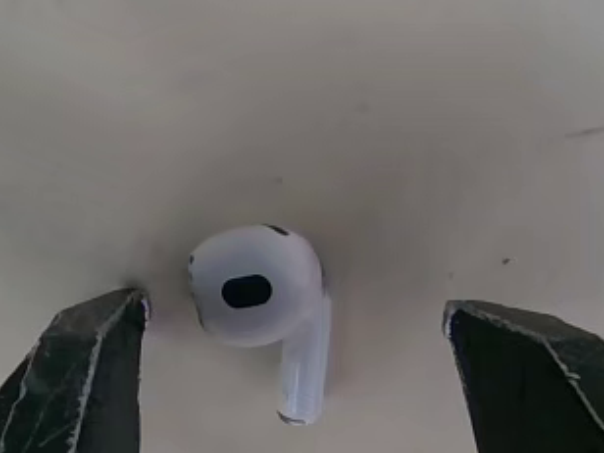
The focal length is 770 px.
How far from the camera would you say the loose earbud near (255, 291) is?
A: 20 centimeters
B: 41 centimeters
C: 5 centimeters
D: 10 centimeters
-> D
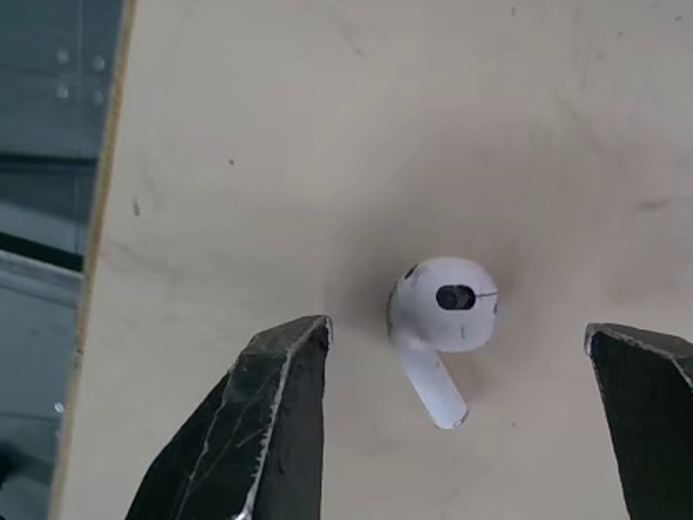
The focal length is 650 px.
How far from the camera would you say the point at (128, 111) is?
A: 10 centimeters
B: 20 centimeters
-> A
